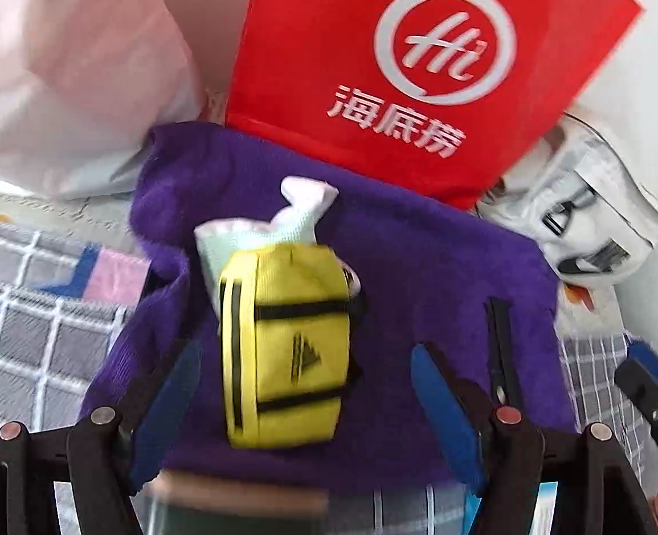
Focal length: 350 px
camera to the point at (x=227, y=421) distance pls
It's about 16.5 centimeters away.
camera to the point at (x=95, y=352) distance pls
It's about 16.7 centimeters away.
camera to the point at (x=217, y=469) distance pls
It's about 13.1 centimeters away.
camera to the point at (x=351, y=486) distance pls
It's about 16.1 centimeters away.
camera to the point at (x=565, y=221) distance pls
It's about 29.7 centimeters away.
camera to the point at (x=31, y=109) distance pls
It's about 10.2 centimeters away.
